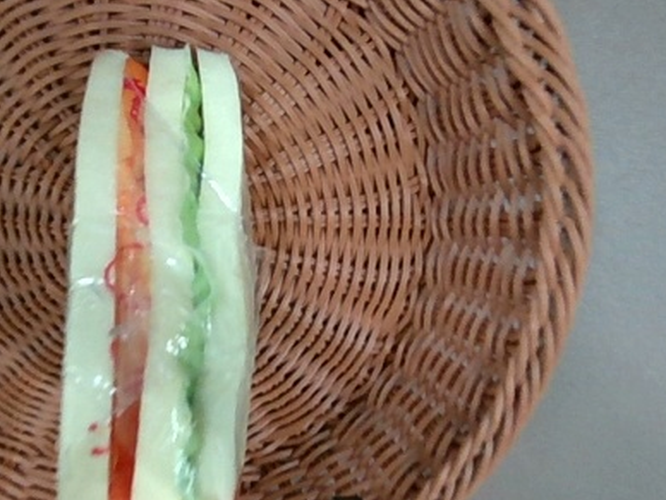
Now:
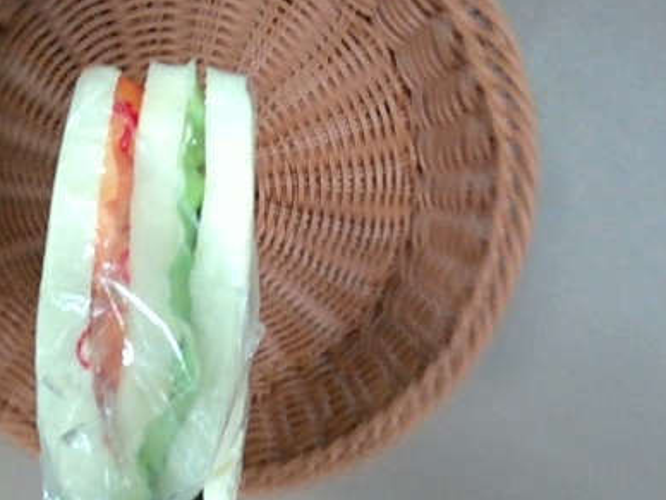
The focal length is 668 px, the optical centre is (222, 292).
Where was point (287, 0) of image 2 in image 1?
out of view
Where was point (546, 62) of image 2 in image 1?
[574, 62]
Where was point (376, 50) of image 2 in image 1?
[374, 50]
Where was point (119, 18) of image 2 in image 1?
[52, 19]
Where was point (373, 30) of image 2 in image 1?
[369, 25]
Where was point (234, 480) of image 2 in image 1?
moved
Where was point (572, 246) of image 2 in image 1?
[614, 282]
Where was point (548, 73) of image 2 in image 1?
[577, 74]
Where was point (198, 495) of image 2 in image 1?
moved
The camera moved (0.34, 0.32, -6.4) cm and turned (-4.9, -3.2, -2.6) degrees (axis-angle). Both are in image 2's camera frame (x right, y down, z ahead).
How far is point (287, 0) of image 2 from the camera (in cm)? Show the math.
In image 1: out of view, so can't triangulate
Estimated depth ≈ 28.1 cm
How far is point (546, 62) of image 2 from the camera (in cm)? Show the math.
In image 1: (574, 62)
Lens distortion: small
With the camera's turn undone = (574, 62) rotated by (4.9, 3.2, 2.6) degrees = (649, 6)
Disparity in x = 649 - 546 = 103 px
Pixels from centre = 649 - 222 = 427 px
Depth = (focal length · move right - pixels from centre · move ahead) / disparity = (668 · 0.34 - 427 · (-6.4)) / 103 = (227.12 - (-2732.8)) / 103 = 2959.92 / 103 = 28.7 cm
